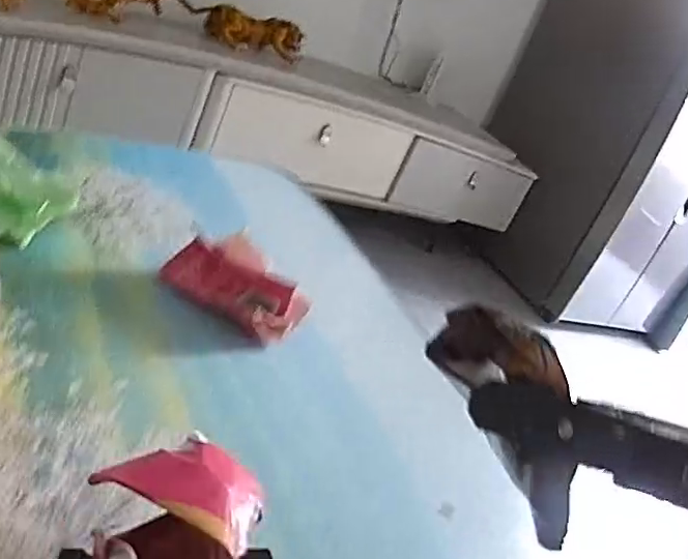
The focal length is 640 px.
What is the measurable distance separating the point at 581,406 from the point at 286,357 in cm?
17.7

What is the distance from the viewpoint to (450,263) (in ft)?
6.73

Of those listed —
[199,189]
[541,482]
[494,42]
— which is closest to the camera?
[541,482]

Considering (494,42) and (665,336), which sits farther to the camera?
(665,336)

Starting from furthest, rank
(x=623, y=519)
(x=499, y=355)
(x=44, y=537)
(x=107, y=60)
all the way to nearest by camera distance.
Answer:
1. (x=623, y=519)
2. (x=107, y=60)
3. (x=499, y=355)
4. (x=44, y=537)

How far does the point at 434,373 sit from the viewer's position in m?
0.40

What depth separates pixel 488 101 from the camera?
87.75 inches

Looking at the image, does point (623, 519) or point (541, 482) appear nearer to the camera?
point (541, 482)

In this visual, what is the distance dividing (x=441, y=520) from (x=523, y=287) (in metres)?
1.93

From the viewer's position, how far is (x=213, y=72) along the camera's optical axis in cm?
129.7

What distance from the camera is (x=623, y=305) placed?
227.5cm

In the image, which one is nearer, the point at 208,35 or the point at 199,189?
the point at 199,189

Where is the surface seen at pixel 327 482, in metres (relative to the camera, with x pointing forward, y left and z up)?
(0.271, 0.005, -0.089)

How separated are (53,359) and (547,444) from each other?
20.4cm

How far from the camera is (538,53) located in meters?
2.11

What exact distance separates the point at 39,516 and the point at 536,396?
6.95 inches

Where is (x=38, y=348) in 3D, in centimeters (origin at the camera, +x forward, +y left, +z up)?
(25.7, 13.4, -2.8)

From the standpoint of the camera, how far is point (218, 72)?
4.283 ft

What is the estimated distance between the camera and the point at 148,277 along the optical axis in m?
0.34

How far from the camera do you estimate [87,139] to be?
1.541ft

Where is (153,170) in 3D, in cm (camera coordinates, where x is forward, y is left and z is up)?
(46.8, 14.1, 8.6)

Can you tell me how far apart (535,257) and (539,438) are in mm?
1991

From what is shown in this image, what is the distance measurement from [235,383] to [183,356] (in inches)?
1.12
